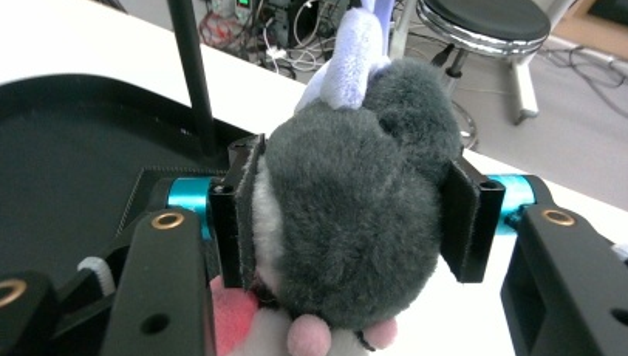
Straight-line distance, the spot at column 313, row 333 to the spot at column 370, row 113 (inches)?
2.4
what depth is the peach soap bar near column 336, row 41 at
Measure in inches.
No peach soap bar visible
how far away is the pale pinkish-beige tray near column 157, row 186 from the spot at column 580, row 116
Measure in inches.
Not in this picture
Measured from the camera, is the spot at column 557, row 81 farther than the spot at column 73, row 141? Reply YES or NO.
YES
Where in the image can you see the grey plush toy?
column 351, row 226
